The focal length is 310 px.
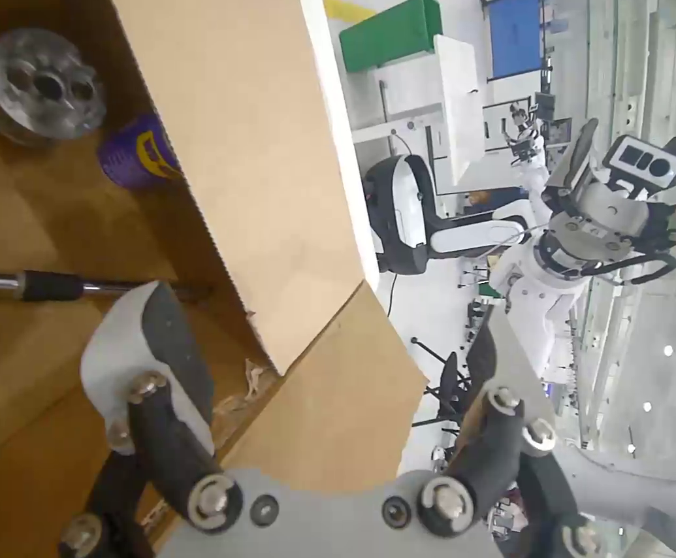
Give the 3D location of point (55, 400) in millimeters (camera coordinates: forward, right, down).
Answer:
(201, -199, 85)

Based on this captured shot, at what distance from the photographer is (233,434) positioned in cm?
15.1

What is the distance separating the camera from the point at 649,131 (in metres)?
5.100

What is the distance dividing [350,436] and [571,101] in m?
7.978

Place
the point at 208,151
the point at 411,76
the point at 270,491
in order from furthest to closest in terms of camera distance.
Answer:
the point at 411,76, the point at 208,151, the point at 270,491

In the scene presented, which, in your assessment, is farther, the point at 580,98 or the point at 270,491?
the point at 580,98

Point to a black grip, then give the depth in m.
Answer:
[53,286], 0.189 m

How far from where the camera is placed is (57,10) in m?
0.175

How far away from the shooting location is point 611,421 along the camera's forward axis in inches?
216.01

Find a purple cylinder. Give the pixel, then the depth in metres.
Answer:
(141, 157), 0.194 metres

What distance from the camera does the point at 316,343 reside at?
8.16 inches

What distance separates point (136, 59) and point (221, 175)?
0.050 metres

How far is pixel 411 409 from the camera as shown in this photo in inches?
10.47

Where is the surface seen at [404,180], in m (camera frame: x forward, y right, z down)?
(1.763, 0.370, -0.550)

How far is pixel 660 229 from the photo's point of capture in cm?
24.9

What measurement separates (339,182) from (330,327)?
10.3cm

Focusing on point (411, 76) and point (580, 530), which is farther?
point (411, 76)

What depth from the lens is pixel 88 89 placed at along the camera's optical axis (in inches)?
6.89

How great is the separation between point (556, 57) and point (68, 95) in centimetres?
796.2

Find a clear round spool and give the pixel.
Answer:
(43,95)
